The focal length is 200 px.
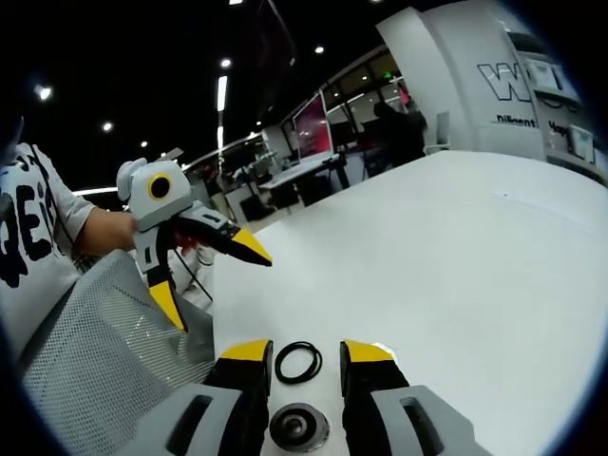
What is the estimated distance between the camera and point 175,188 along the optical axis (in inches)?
7.18

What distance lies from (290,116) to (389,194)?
4.47 m

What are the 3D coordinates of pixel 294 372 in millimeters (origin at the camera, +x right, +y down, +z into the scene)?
(-11, 123, 159)

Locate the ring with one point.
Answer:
[299, 362]

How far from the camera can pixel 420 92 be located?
4.577 feet

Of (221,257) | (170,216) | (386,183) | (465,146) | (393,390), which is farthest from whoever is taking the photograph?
(465,146)

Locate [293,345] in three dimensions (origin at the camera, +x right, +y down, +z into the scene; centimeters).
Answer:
(-1.4, 10.8, 18.8)

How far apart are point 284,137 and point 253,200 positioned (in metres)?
2.14

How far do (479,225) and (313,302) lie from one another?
0.29 meters

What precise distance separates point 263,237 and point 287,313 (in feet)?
1.03

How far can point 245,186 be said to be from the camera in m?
3.12

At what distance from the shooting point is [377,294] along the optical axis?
215 mm

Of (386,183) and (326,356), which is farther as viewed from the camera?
(386,183)

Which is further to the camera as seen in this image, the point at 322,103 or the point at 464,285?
the point at 322,103

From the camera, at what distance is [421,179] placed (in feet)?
1.68

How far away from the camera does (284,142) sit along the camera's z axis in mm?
4337

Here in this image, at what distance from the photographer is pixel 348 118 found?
305.9 cm

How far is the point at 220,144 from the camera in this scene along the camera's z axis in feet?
12.43
